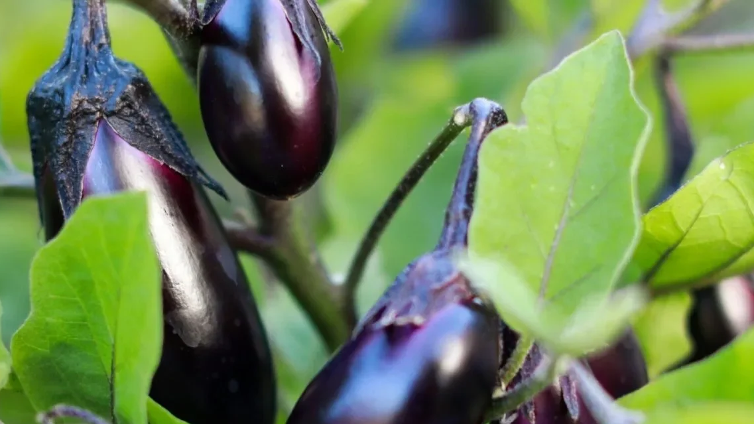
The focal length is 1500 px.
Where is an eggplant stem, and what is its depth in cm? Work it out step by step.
Pixel: (392, 208)
Endpoints: (342, 307), (459, 109)
Size in pixels = sqrt((459 - 342)^2 + (307 - 109)^2) = 230 px
Actual size ≈ 7.8 cm
Distance = focal length * actual size / size in pixels = 1500 * 7.8 / 230 = 50.9 cm
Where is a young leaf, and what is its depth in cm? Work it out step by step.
Pixel: (564, 188)
Endpoints: (525, 330), (604, 34)
Size in pixels = sqrt((604 - 525)^2 + (330 - 34)^2) = 306 px
Actual size ≈ 8.5 cm
Distance = focal length * actual size / size in pixels = 1500 * 8.5 / 306 = 41.7 cm
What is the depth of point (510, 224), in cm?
41.9
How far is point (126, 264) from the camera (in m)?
0.41
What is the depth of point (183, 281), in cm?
45.4
